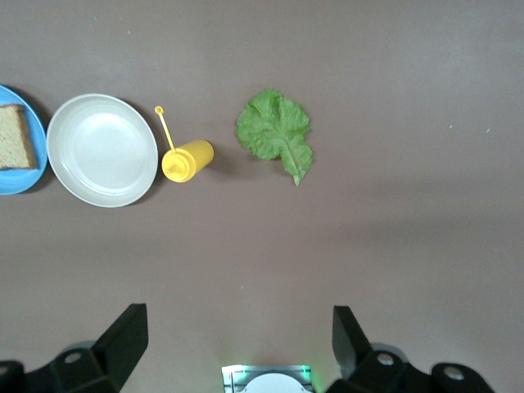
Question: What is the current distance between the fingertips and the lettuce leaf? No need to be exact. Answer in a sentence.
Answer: Distance is 42 cm.

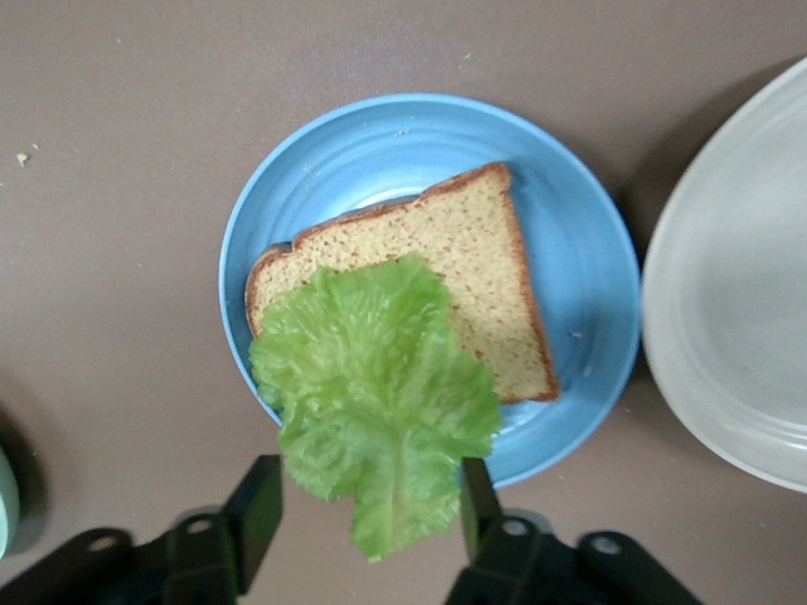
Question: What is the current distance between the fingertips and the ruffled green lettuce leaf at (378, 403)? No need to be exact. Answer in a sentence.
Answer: Distance is 7 cm.

